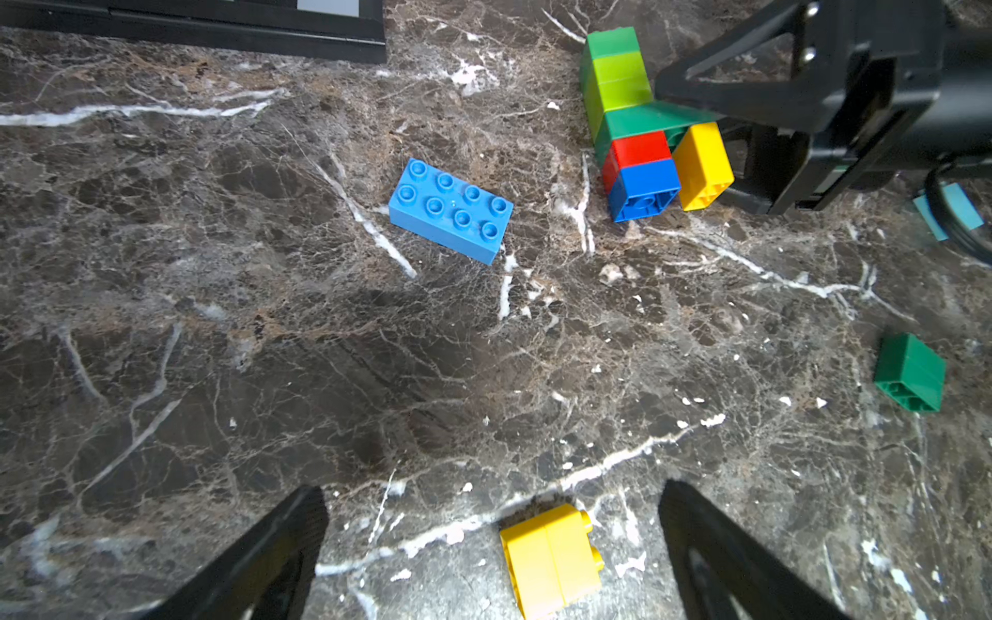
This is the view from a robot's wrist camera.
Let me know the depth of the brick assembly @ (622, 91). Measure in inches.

8.9 in

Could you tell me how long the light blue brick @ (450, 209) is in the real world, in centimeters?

6.2 cm

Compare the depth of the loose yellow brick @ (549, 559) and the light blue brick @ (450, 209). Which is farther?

the light blue brick

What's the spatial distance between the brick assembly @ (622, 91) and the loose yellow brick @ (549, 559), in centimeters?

25.5 cm

